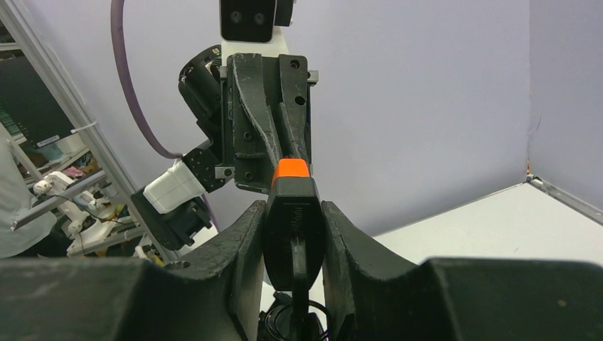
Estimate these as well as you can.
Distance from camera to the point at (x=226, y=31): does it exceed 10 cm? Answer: yep
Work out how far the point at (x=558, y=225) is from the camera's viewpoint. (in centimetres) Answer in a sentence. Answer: In this image, the depth of the point at (x=558, y=225) is roughly 72 cm.
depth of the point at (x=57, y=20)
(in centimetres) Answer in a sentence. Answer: Looking through the camera, the point at (x=57, y=20) is about 57 cm away.
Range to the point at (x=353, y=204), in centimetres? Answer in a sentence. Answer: The point at (x=353, y=204) has a depth from the camera of 86 cm.
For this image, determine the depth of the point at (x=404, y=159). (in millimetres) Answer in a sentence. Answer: From the viewpoint of this photo, the point at (x=404, y=159) is 827 mm away.
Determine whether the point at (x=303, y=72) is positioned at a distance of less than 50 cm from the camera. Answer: yep
